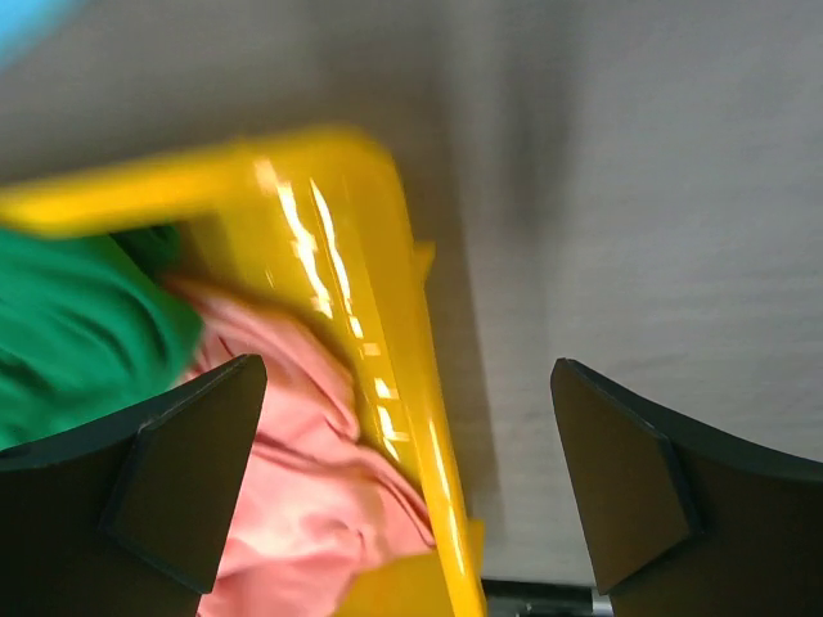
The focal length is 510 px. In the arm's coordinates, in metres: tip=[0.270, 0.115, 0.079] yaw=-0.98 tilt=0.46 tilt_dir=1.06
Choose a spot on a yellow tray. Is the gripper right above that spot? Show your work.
Yellow tray: pixel (296, 221)
Where the gripper would land: (409, 356)
Offset right in the picture ~ -0.060 m
Offset up in the picture ~ 0.021 m
Picture right, in the arm's axes = (cos(yaw), sin(yaw)) = (cos(-0.98), sin(-0.98)) = (0.557, -0.830)
Picture up, in the arm's axes = (-sin(yaw), cos(yaw)) = (0.830, 0.557)
Move = offset right * picture right + offset up * picture up = -0.060 * (0.557, -0.830) + 0.021 * (0.830, 0.557) = (-0.016, 0.061) m
Goal = tip + move = (0.270, 0.115) + (-0.016, 0.061) = (0.254, 0.176) m
Distance to move = sqrt((-0.016)**2 + 0.061**2) = 0.063 m
Lined up (within 0.02 m)? 0.063 >= 0.02, so no
